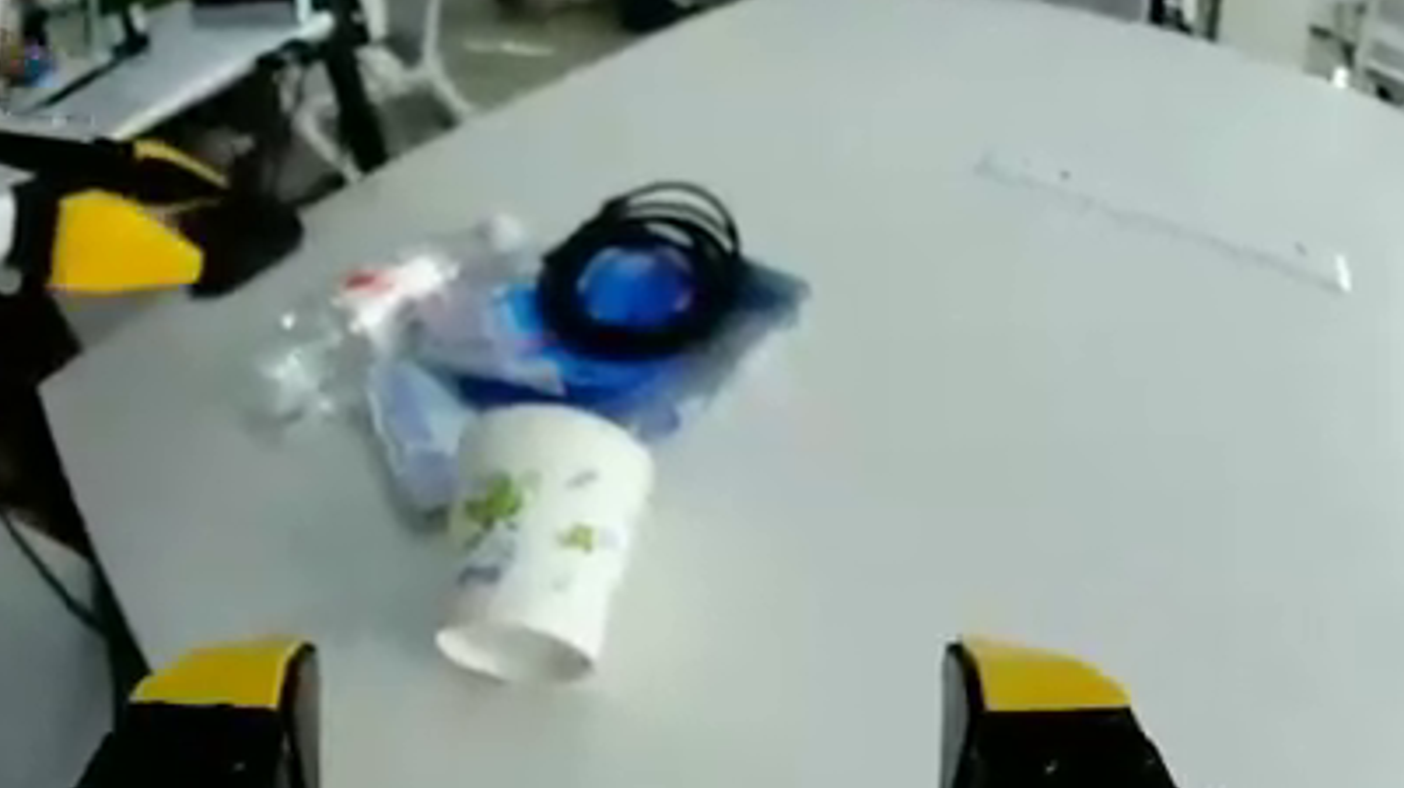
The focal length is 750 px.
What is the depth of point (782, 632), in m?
0.241
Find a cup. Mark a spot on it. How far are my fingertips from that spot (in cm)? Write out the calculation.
Where the fingertips would meet: pixel (668, 621), depth ≈ 12.8 cm
Cup: pixel (551, 481), depth ≈ 24.1 cm
Forward = object depth - fingertip depth = 24.1 - 12.8 = 11.3 cm
Right of the fingertips ≈ -2.9 cm
Down from the fingertips ≈ -0.2 cm
Straight-line distance = √(forward² + right² + down²) = √(11.3² + (-2.9)² + (-0.2)²) = 11.7 cm
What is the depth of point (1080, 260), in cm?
38.3
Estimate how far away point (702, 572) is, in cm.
26.7
